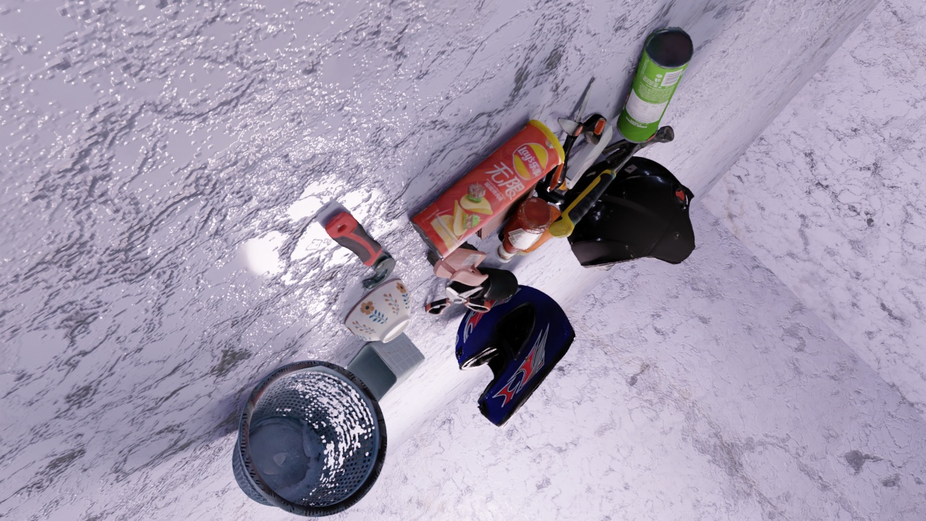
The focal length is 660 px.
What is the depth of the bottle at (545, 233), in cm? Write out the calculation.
Edges: (555, 204), (522, 256)
True size parallel to the image plane: about 12.0 cm
Apparent size = sqrt((555 - 522)^2 + (256 - 204)^2) = 62 px
Distance from the camera = focal length * true size / apparent size = 660 * 12.0 / 62 = 127.7 cm
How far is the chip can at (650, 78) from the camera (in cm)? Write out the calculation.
Edges: (679, 28), (626, 140)
True size parallel to the image plane: about 19.6 cm
Apparent size = sqrt((679 - 626)^2 + (140 - 28)^2) = 124 px
Distance from the camera = focal length * true size / apparent size = 660 * 19.6 / 124 = 104.3 cm
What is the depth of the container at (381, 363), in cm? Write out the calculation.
Edges: (363, 382), (409, 338)
True size parallel to the image plane: about 12.1 cm
Apparent size = sqrt((409 - 363)^2 + (382 - 338)^2) = 64 px
Distance from the camera = focal length * true size / apparent size = 660 * 12.1 / 64 = 124.8 cm
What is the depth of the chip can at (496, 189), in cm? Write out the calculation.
Edges: (425, 242), (555, 135)
True size parallel to the image plane: about 22.4 cm
Apparent size = sqrt((555 - 425)^2 + (242 - 135)^2) = 168 px
Distance from the camera = focal length * true size / apparent size = 660 * 22.4 / 168 = 88.0 cm
